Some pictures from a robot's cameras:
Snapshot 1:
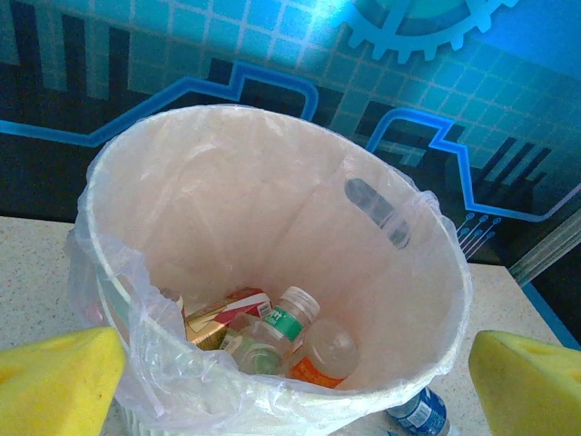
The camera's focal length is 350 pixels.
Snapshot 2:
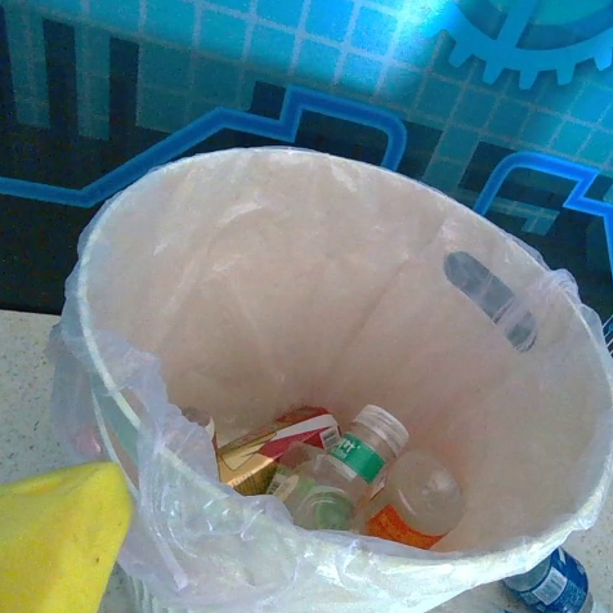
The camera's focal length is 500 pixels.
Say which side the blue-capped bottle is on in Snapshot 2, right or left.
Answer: right
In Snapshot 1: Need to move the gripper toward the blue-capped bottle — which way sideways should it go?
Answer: right
